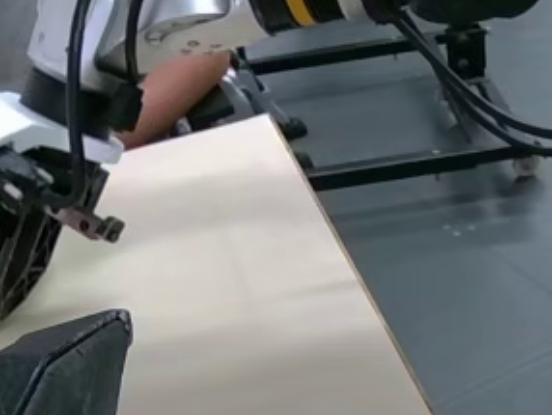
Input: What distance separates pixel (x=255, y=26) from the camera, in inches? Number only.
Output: 15.1
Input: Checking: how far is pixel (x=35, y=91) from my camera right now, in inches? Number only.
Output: 15.6
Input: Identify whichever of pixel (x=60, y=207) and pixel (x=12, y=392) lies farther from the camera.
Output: pixel (x=60, y=207)
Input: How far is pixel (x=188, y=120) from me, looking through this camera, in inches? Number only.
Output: 41.1
